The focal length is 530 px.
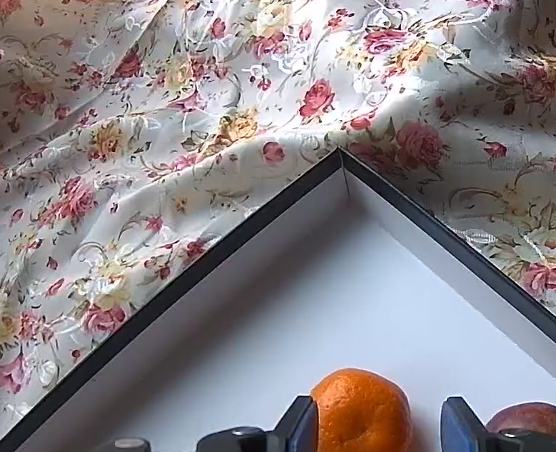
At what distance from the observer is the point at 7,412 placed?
270 mm

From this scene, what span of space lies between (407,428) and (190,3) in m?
0.340

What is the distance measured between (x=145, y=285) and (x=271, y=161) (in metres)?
0.092

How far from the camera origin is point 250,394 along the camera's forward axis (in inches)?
9.23

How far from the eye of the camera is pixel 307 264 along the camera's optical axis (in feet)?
0.860

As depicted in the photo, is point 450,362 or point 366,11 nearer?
point 450,362

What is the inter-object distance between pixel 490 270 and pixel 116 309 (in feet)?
0.621

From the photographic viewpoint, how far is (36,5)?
403mm

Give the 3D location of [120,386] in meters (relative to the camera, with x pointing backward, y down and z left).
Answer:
(-0.244, 0.075, 0.079)

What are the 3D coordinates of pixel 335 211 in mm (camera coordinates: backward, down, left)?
(-271, -8, -29)

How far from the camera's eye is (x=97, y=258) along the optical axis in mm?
310

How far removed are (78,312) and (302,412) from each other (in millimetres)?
203

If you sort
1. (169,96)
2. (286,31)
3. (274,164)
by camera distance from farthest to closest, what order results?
1. (169,96)
2. (286,31)
3. (274,164)

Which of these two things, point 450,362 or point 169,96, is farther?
point 169,96

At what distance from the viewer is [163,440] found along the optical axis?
0.233 m

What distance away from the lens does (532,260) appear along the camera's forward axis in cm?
23.0

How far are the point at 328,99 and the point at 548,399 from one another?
0.191m

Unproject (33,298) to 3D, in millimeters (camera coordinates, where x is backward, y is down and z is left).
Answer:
(-307, 41, 154)

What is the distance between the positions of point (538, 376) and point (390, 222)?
0.100 m

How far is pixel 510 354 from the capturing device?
0.211 m

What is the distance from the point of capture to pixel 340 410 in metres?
0.187

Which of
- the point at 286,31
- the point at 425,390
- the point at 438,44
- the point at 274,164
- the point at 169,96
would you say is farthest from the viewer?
the point at 169,96

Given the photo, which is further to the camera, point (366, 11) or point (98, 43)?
point (98, 43)
